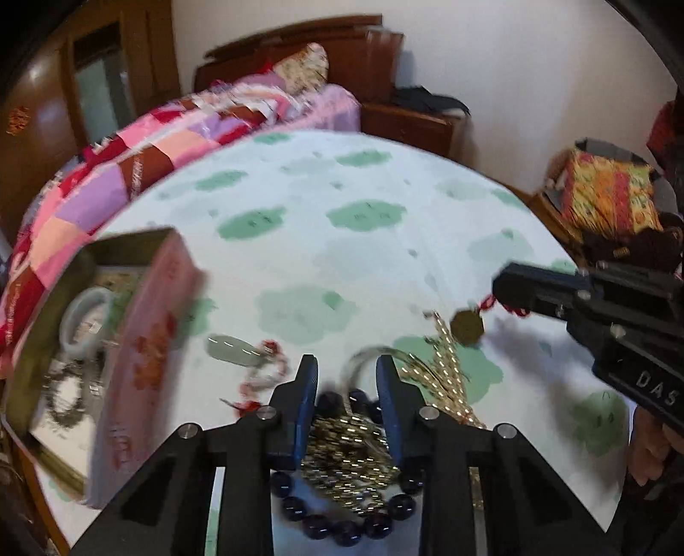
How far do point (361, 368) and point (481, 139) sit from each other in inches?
66.37

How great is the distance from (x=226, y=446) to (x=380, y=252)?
0.168m

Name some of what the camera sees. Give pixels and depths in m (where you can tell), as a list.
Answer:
- pink tin box [141,364]: 0.114 m
- dark bead bracelet [342,524]
- jade pendant [226,349]: 0.150 m
- brass coin pendant [467,327]: 0.148 m

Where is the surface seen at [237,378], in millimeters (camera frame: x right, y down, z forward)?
(-62, 48, 139)

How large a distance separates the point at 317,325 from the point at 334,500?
0.334 feet

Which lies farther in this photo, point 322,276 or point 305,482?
point 322,276

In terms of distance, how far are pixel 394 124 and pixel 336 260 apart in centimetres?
131.3

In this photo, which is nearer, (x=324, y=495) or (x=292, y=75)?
(x=324, y=495)

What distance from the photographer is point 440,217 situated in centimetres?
22.5

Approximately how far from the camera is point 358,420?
0.104 metres

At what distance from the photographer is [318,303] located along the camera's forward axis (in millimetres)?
171

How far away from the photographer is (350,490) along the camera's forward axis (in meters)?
0.095

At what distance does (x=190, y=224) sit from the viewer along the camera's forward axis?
233 millimetres

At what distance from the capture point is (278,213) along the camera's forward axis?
0.771 feet

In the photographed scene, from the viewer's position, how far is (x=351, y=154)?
0.307 meters

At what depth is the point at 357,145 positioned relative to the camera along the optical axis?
0.325 meters

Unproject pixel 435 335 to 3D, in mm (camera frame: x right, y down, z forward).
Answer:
(56, 25, 154)
